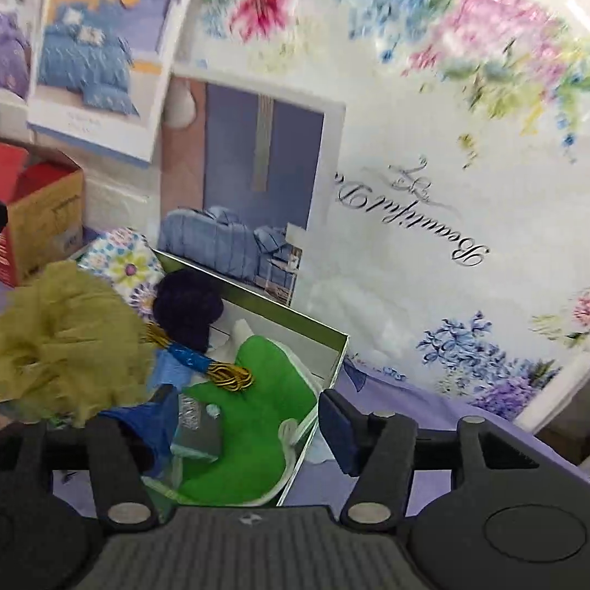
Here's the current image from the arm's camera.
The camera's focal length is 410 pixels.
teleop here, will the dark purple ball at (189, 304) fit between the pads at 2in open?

No.

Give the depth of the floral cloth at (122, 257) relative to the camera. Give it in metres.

0.386m, roughly.

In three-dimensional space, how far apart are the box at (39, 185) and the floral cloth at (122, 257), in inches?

I get 5.3in.

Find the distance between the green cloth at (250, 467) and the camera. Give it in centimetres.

I'd say 28.7cm.

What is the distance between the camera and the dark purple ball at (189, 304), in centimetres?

Maybe 37.3cm.

